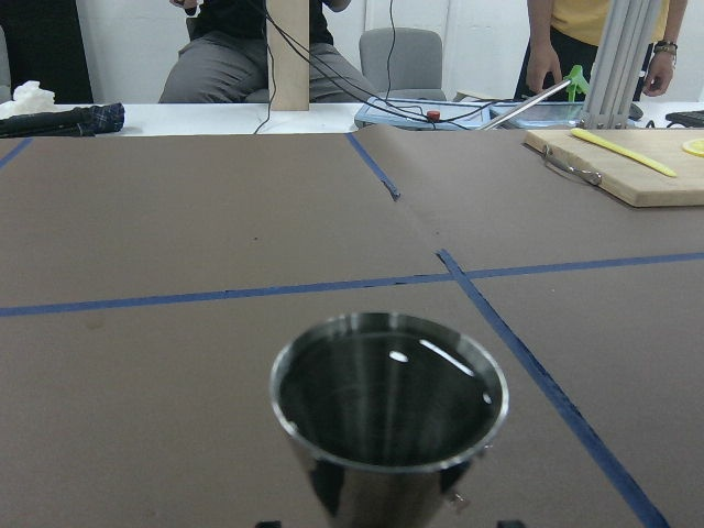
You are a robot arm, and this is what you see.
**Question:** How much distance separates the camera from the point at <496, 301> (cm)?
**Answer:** 35.2

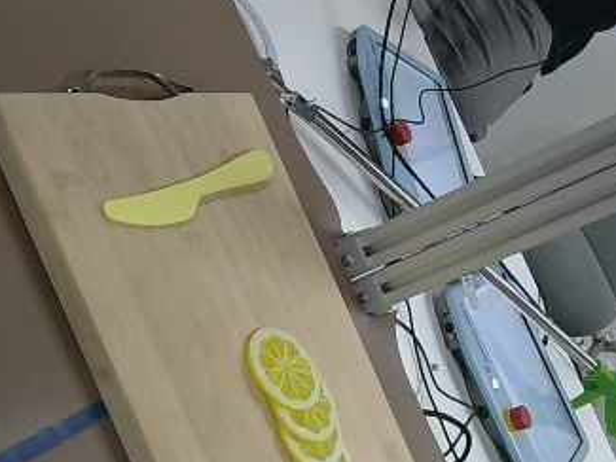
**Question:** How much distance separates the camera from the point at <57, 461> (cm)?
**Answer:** 42.7

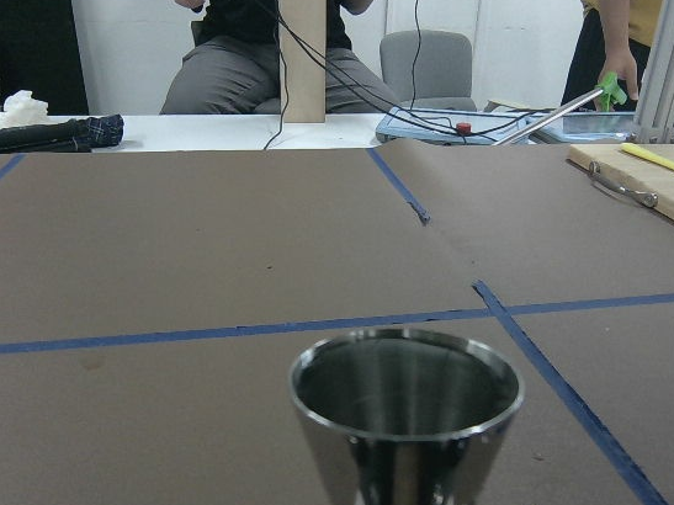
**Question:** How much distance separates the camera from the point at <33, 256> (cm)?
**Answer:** 43.3

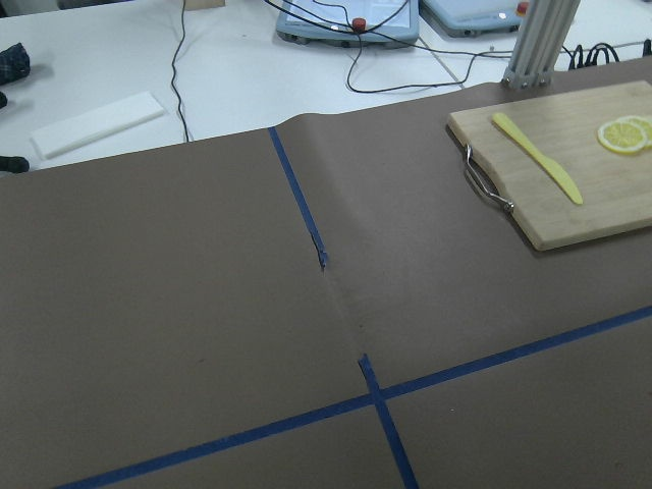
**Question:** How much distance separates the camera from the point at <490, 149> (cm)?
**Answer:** 60.3

